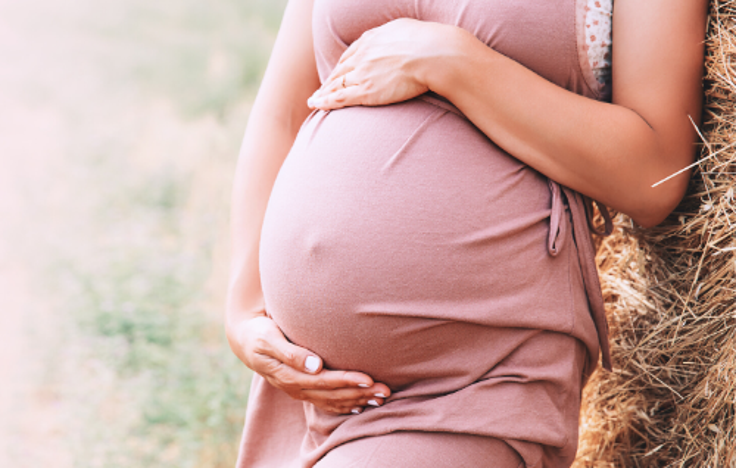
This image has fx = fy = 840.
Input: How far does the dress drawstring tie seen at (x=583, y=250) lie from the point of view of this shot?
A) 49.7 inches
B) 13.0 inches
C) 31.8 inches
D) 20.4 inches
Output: C
